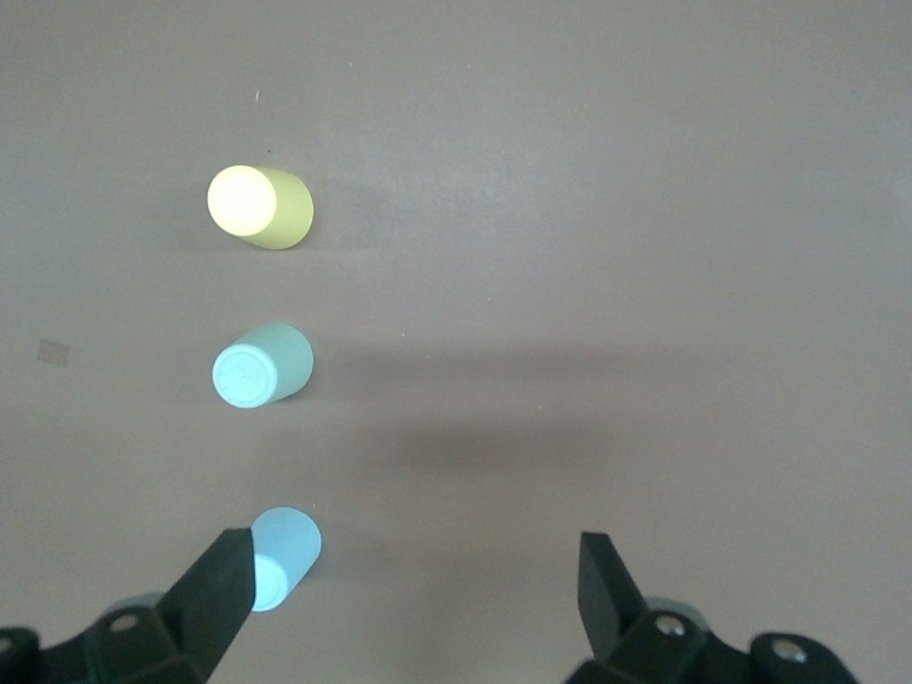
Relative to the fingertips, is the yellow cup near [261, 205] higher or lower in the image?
The yellow cup near [261, 205] is higher in the image.
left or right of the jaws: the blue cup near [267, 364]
My answer: left.
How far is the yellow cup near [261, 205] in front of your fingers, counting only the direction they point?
Around 0.302 metres forward.
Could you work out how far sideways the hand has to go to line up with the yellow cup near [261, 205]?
That's 0.147 metres left.
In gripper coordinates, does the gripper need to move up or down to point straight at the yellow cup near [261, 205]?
Go up.
